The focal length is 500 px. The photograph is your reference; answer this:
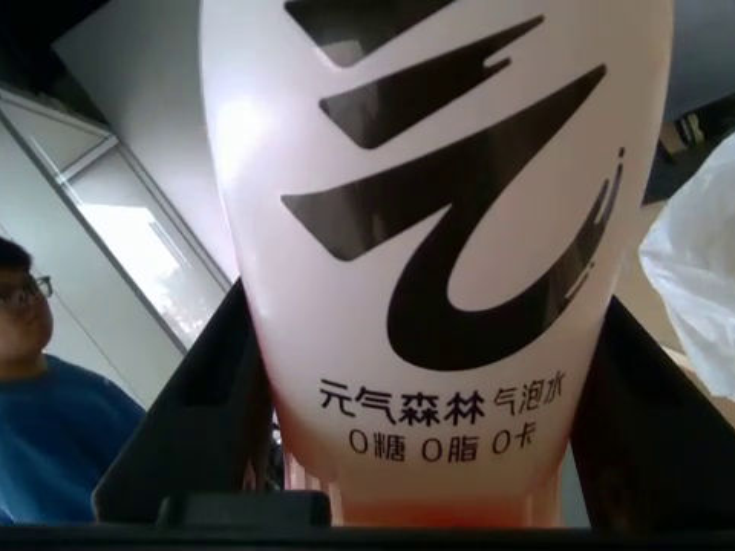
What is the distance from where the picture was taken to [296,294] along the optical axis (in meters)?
0.070

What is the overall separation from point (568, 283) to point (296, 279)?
0.037 meters

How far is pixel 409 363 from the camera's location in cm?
7.0

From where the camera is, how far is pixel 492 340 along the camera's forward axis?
0.226ft

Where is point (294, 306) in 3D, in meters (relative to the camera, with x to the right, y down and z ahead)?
(-0.010, 0.004, 0.071)

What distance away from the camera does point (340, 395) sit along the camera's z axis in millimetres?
75

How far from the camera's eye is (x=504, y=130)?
2.26 inches

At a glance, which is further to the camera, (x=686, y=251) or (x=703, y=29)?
(x=703, y=29)

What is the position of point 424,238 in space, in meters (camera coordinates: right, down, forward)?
(0.007, -0.005, 0.061)

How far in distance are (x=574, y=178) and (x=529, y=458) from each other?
0.048 meters

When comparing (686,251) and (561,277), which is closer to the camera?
(561,277)

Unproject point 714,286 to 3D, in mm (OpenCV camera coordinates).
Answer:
(262, 9, 375)

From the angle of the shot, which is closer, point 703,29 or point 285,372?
point 285,372

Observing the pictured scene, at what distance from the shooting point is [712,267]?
414mm

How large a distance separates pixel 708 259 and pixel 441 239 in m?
0.454

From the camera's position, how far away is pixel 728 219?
431 millimetres

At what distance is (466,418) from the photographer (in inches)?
2.96

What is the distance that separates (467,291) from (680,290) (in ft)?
1.314

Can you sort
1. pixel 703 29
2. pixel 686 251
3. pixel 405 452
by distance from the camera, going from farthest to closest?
pixel 703 29, pixel 686 251, pixel 405 452

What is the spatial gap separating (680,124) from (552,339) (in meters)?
0.978

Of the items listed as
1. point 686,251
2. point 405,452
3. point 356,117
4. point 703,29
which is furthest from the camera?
point 703,29

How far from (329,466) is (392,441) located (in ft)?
0.048

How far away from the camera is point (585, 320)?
0.242 feet
